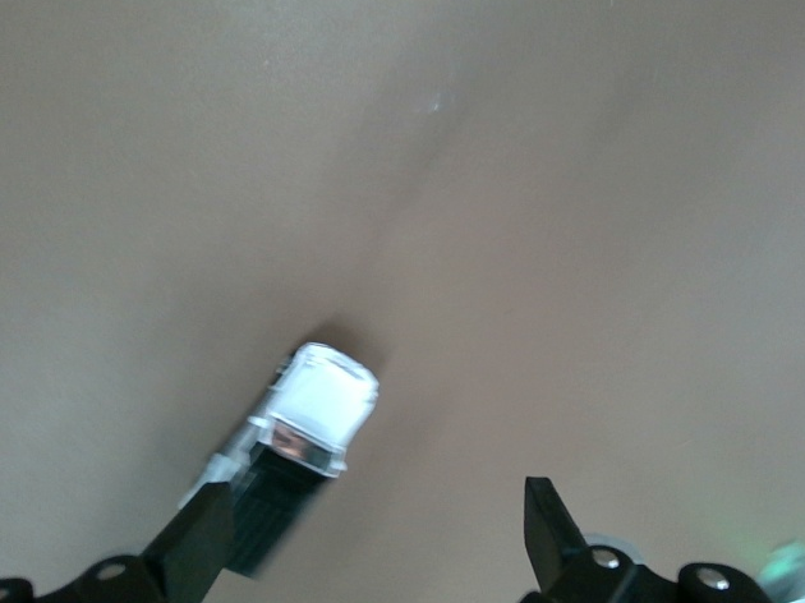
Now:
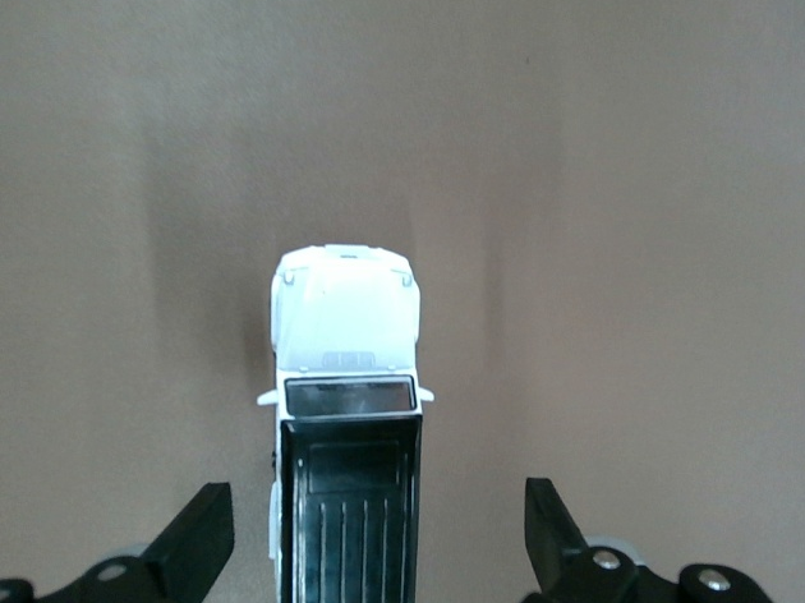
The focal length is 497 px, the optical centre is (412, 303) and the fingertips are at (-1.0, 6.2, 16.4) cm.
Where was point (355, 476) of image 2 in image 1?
[280, 492]
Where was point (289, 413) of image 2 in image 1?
[270, 440]
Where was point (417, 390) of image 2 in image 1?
[335, 461]
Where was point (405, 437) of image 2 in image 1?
[315, 485]
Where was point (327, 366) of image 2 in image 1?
[301, 422]
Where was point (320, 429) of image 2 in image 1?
[278, 458]
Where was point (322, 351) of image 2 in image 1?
[303, 413]
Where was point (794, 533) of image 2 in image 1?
out of view
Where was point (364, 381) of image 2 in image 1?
[313, 441]
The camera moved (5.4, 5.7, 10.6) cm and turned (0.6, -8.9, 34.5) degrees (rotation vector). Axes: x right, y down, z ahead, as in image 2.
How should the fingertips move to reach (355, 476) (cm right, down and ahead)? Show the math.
Same point in image 1: (280, 492)
Lens distortion: small
Corrected for the turn = (280, 492) rotated by (-0.6, 8.9, -34.5) degrees = (485, 515)
Shift in x = 485 - 355 = 130 px
Pixels from centre = 485 - 412 = 73 px
Depth = (focal length * move right - pixels from centre * move ahead) / shift = (497 * 5.4 - 73 * 10.6) / 130 = (2683.8 - 773.8) / 130 = 1910 / 130 = 14.7 cm
Right of the camera = (x - centre x) * depth / focal length = (355 - 412) * 14.7 / 497 = -1.7 cm
Down from the camera = (y - centre y) * depth / focal length = (476 - 303) * 14.7 / 497 = 5.1 cm
Offset = (right, down, depth) - fingertips = (-1.7, 5.1, 14.7) - (-1.0, 6.2, 16.4) = (-0.7, -1.1, -1.7) cm
Between the fingers? maybe
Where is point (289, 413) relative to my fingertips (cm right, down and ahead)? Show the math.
Same point in image 1: (270, 440)
Lens distortion: small
Corrected for the turn = (270, 440) rotated by (-0.6, 8.9, -34.5) degrees = (447, 476)
Shift in x = 447 - 289 = 158 px
Pixels from centre = 447 - 412 = 35 px
Depth = (focal length * move right - pixels from centre * move ahead) / shift = (497 * 5.4 - 35 * 10.6) / 158 = (2683.8 - 371) / 158 = 2312.8 / 158 = 14.6 cm
Right of the camera = (x - centre x) * depth / focal length = (289 - 412) * 14.6 / 497 = -3.6 cm
Down from the camera = (y - centre y) * depth / focal length = (413 - 303) * 14.6 / 497 = 3.2 cm
Offset = (right, down, depth) - fingertips = (-3.6, 3.2, 14.6) - (-1.0, 6.2, 16.4) = (-2.6, -3.0, -1.8) cm
Between the fingers? no
